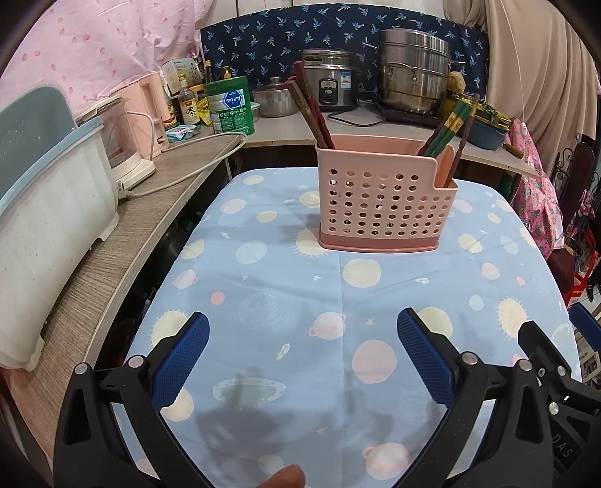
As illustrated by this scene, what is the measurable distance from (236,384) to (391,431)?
16.2 centimetres

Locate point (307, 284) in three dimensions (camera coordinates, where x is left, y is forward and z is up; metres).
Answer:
(-0.008, 0.284, -0.051)

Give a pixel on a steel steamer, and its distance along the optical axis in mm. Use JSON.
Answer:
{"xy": [413, 79], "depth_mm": 548}

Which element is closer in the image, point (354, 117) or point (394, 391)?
point (394, 391)

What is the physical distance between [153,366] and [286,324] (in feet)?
0.638

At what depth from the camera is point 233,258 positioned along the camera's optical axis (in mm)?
324

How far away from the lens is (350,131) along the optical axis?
0.595m

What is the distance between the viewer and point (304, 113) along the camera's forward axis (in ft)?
0.658

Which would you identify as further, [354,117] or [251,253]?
[354,117]

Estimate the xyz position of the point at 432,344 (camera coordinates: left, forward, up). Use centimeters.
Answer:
(-5.2, 7.5, -4.0)

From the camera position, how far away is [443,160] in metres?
0.263

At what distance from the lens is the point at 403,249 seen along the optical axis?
0.307 metres

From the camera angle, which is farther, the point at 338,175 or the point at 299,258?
the point at 299,258

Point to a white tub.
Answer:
(45,210)

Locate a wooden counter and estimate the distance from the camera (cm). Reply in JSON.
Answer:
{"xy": [112, 255], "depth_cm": 25.5}

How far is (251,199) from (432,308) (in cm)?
35.7

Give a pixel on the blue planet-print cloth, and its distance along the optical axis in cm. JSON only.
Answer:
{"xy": [301, 300], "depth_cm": 26.8}

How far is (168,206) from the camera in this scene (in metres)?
0.328

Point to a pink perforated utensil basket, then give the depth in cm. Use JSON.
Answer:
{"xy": [383, 203], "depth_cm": 26.1}

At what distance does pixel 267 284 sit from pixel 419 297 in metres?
0.193

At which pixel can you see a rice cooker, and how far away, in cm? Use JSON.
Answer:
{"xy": [331, 83], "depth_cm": 68.2}

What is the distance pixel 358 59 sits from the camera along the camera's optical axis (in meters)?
0.805

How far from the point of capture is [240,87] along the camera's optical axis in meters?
0.505
